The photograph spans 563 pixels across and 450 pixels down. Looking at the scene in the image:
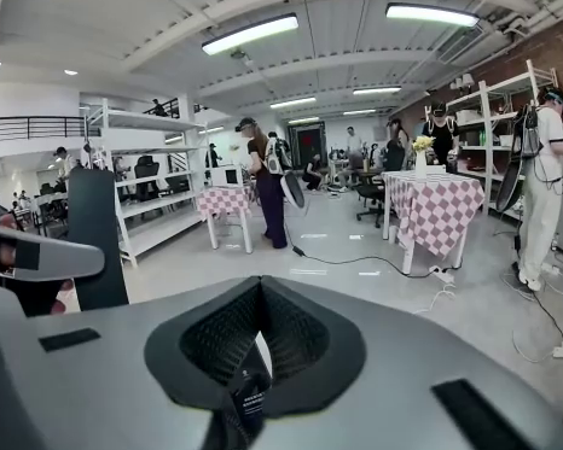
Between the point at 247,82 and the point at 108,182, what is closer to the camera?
the point at 108,182

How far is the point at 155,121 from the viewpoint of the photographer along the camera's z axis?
6.572 feet

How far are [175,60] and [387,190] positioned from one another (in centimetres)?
364.7

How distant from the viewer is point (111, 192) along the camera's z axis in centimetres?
12.4

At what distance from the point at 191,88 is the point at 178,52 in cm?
137.8

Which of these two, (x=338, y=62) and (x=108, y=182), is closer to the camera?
(x=108, y=182)

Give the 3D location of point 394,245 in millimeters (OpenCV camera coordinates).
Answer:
(1250, 257, 1910)

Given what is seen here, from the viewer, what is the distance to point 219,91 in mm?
3195

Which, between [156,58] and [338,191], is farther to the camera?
[338,191]

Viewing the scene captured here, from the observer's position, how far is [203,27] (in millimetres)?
1191

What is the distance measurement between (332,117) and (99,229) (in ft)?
18.635

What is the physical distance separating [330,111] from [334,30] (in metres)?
2.861

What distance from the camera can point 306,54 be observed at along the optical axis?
2.461m

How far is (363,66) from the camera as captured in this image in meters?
2.898

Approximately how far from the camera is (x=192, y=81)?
2.788 metres

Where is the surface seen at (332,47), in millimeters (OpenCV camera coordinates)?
(985, -3000, 2234)

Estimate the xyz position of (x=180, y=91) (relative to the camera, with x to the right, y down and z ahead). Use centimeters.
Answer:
(-204.7, -269.1, 275.9)

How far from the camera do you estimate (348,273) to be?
1606 mm

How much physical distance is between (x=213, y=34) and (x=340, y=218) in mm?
3341

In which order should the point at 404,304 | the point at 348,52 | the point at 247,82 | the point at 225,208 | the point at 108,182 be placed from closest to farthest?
the point at 108,182
the point at 404,304
the point at 225,208
the point at 348,52
the point at 247,82

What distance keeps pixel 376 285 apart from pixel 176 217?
3.077 m

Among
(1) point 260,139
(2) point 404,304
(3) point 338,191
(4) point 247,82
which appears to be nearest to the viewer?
(2) point 404,304

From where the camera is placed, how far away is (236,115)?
15.597ft
